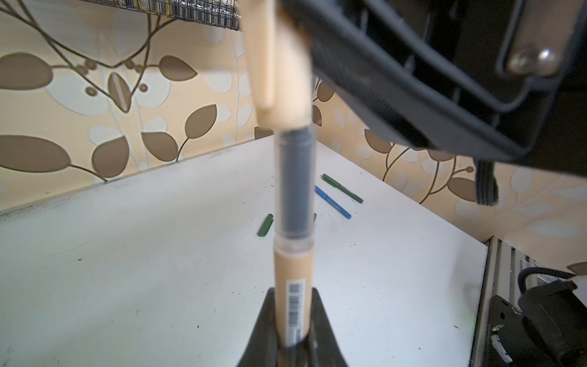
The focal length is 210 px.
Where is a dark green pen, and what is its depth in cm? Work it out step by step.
Position in the image: (327, 177)
Edge pixels: (322, 175), (362, 202)
Size in pixels = sqrt((362 - 322)**2 + (202 - 175)**2) = 48 px
Physical size ~ 13.7 cm
Depth = focal length * physical size / size in pixels = 210 * 13.7 / 48 = 59.9 cm
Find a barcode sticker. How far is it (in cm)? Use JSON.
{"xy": [296, 286], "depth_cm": 5.6}
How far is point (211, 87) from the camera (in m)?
0.562
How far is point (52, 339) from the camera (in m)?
0.262
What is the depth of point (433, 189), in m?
0.638
